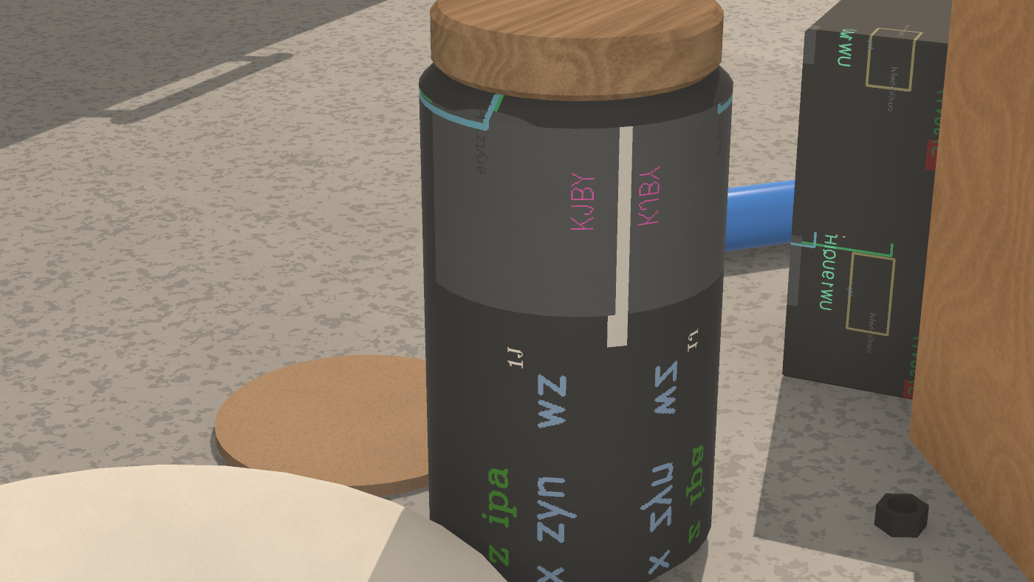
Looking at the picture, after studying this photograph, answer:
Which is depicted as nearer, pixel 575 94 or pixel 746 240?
pixel 575 94

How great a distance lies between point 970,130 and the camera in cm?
47.6

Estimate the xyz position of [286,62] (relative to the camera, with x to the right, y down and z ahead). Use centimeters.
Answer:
(-12.4, -12.3, 93.0)

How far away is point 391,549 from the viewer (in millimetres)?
451

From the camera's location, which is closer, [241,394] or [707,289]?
[707,289]

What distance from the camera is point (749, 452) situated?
20.76 inches

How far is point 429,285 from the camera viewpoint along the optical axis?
1.451ft

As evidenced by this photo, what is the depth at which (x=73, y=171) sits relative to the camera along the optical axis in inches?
30.18

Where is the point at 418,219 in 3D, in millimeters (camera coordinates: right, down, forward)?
(-41, -29, 711)

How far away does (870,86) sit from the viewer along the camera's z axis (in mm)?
527

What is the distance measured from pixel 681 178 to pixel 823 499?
0.135 m

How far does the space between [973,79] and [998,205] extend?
1.43 inches

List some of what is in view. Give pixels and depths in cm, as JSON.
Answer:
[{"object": "nut", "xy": [901, 515], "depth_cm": 48.0}, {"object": "jar", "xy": [574, 280], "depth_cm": 41.3}]

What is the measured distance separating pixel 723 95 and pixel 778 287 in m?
0.235

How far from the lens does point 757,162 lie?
0.777 m

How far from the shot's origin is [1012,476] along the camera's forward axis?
0.467 m

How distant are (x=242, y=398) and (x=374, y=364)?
0.047 m

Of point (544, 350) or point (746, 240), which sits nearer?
point (544, 350)
